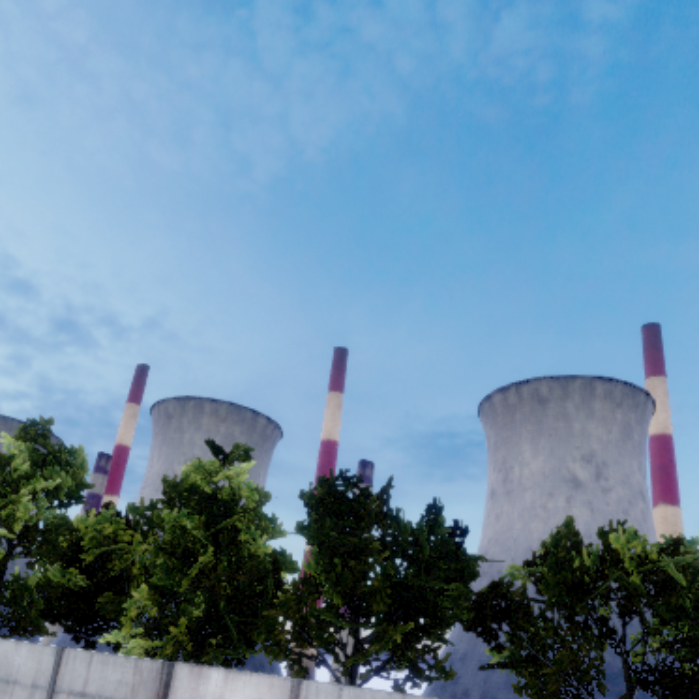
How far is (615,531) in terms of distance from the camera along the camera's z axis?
14.8 meters

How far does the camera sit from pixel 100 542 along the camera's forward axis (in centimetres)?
1888

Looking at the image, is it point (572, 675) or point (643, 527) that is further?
point (643, 527)

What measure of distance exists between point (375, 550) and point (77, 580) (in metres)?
11.3

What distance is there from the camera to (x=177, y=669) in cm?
1204

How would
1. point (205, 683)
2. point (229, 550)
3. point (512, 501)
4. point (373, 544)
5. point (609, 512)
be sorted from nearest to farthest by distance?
point (205, 683), point (373, 544), point (229, 550), point (609, 512), point (512, 501)

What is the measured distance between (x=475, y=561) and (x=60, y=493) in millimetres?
15102

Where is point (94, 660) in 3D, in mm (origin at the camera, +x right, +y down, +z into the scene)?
(-5844, 7220, 12608)

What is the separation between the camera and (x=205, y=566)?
16.6 meters

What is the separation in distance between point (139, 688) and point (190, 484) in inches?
281

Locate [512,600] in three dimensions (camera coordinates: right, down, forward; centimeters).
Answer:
(432, 681, 1522)

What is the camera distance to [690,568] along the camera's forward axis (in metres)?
14.7

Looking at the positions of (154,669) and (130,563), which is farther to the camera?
(130,563)

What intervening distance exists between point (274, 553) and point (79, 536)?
6375 millimetres

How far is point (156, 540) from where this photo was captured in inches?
688

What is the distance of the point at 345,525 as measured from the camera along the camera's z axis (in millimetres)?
16196

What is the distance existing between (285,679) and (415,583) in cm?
497

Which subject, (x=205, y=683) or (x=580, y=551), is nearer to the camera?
(x=205, y=683)

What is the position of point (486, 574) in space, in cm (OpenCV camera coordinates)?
(1777, 3001, 7498)

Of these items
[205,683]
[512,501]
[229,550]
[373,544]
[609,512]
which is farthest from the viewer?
[512,501]

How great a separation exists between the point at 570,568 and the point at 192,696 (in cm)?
959

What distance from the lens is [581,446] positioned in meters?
78.0

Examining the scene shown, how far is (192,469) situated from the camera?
18265mm
